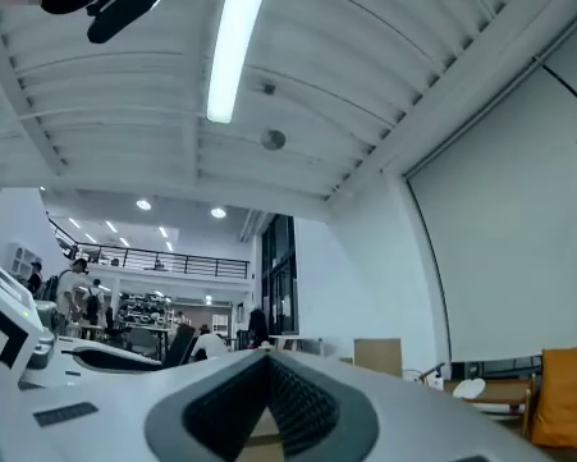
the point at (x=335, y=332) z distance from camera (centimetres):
234
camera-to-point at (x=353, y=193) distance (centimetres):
246
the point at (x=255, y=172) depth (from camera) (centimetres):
233
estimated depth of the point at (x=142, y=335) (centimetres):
200
